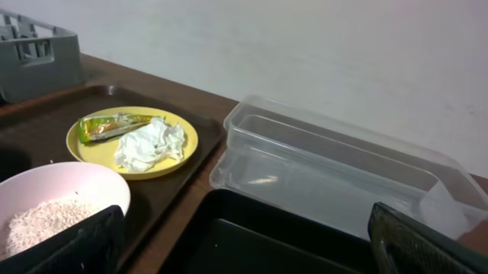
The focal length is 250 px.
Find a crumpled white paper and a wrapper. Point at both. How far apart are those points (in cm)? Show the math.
Crumpled white paper: at (149, 144), depth ≈ 36.0 cm
Wrapper: at (110, 125), depth ≈ 38.5 cm
Difference in the image plane ≈ 7.6 cm
Depth difference = 38.5 - 36.0 = 2.5 cm
Straight-line distance = √(difference in the image plane² + depth difference²) = √(7.6² + 2.5²) = 8.0 cm
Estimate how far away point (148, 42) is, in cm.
62.5
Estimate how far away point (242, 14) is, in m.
0.537
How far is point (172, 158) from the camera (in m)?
0.371
